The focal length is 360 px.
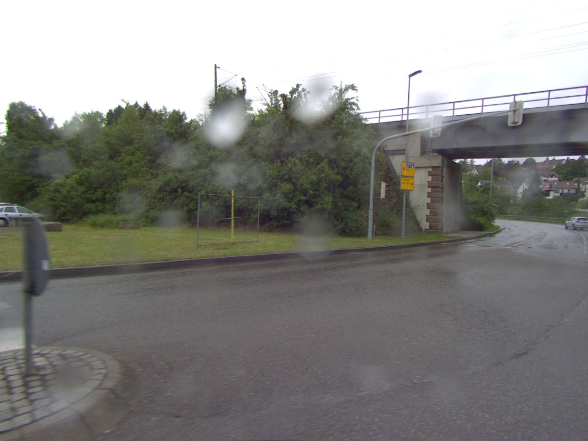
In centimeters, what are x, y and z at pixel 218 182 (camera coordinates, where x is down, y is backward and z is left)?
(-234, -2275, 479)

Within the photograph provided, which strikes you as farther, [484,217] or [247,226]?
[484,217]

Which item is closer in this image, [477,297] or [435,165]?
[477,297]

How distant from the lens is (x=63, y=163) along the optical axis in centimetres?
3178

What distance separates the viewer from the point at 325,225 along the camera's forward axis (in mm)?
22151

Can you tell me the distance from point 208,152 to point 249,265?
13901mm

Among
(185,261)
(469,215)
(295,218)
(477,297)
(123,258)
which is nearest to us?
(477,297)

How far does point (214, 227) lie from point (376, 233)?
10.7 meters

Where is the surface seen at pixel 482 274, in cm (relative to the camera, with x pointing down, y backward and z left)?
(146, -1047, -528)

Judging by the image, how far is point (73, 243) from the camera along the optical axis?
12833 mm

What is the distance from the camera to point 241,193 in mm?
22085

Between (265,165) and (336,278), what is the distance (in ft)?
51.1

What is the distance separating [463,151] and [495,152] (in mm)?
2548

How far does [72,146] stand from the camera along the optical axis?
3315cm

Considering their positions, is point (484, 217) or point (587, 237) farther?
point (484, 217)

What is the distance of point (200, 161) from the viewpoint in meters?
23.2

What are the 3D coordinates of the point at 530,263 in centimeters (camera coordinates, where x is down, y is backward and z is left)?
(147, -1329, -834)

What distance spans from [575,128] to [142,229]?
94.8ft

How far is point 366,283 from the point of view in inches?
324

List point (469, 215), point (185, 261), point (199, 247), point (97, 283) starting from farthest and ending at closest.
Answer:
point (469, 215)
point (199, 247)
point (185, 261)
point (97, 283)

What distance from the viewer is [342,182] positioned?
2368 centimetres

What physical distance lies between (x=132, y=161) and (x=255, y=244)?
60.4 ft

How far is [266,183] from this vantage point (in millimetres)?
21696
